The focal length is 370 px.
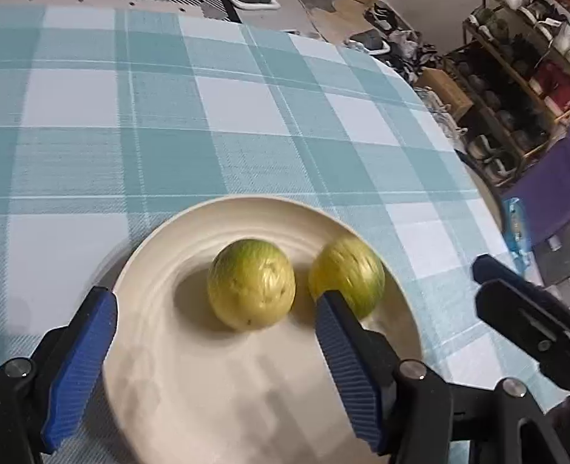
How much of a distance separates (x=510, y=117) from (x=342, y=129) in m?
1.442

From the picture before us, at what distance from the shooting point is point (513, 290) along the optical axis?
14.0 cm

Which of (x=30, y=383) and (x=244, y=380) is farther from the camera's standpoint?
(x=244, y=380)

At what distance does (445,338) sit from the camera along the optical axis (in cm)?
28.7

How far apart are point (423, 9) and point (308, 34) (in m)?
1.034

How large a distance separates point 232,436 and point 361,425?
0.122m

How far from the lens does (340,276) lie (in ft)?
0.685

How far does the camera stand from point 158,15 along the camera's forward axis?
34.7 centimetres

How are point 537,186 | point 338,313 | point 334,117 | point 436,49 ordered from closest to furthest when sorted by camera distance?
point 338,313, point 334,117, point 537,186, point 436,49

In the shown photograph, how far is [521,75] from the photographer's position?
1.263 m

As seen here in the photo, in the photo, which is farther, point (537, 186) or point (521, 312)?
point (537, 186)

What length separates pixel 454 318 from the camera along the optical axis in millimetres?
304

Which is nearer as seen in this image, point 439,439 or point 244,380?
point 439,439

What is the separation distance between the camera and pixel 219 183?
0.263 m

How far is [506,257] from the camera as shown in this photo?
0.398m

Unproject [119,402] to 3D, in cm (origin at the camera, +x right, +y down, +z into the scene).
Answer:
(-7.1, 8.0, 14.6)

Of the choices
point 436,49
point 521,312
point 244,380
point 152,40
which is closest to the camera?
point 521,312

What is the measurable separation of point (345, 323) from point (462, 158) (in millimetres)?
882

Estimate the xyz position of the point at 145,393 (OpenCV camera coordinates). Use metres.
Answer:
(-0.066, 0.082, 0.165)

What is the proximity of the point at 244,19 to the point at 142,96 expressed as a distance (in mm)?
1288

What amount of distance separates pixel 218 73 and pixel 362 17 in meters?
2.047

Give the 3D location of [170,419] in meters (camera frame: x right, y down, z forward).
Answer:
(-0.053, 0.097, 0.167)

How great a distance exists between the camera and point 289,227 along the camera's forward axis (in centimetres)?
24.8
